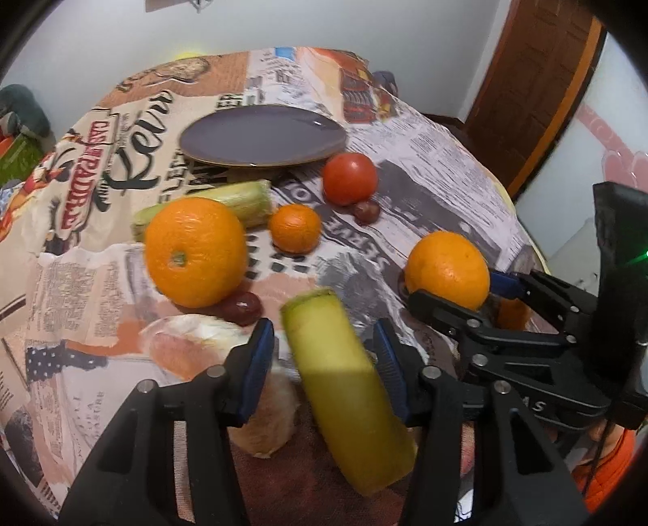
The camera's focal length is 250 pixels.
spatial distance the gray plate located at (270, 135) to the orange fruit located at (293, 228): 17.0cm
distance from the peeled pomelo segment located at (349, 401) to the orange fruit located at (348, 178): 16.1cm
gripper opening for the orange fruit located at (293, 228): 3.6cm
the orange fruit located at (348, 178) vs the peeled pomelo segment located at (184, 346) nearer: The peeled pomelo segment
